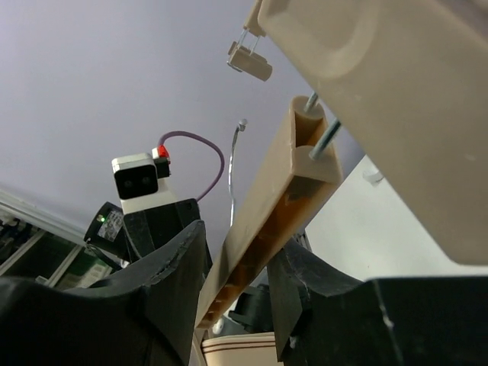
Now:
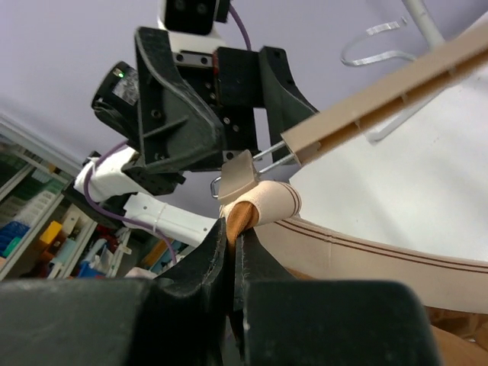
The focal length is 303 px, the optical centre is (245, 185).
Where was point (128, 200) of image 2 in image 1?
hidden
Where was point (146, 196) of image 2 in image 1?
hidden
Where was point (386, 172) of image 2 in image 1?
[388, 214]
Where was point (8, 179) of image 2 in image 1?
[64, 258]
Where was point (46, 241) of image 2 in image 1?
hidden
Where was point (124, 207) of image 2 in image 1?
hidden
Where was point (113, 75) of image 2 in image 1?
moved
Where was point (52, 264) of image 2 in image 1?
hidden
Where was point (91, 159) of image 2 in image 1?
hidden
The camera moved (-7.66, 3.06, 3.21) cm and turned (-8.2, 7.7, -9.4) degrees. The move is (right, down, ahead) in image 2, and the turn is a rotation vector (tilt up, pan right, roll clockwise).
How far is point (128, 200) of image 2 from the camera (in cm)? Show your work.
Match in image 1: hidden, so can't triangulate
Estimated depth ≈ 54.6 cm
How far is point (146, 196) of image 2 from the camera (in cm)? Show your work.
Match in image 1: hidden, so can't triangulate
Estimated depth ≈ 55.6 cm
